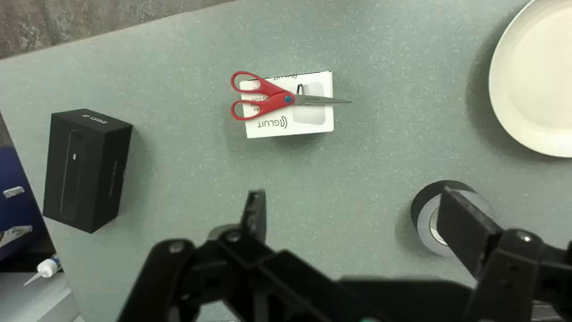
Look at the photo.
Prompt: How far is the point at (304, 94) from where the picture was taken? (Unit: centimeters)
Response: about 46.9 cm

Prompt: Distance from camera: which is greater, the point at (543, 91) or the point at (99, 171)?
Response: the point at (99, 171)

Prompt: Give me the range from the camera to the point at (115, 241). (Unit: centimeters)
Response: about 70.7 cm

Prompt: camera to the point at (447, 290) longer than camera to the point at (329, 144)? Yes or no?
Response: no

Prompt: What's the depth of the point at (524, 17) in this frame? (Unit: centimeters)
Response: about 47.3 cm

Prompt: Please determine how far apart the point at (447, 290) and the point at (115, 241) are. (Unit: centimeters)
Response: about 75.4 cm

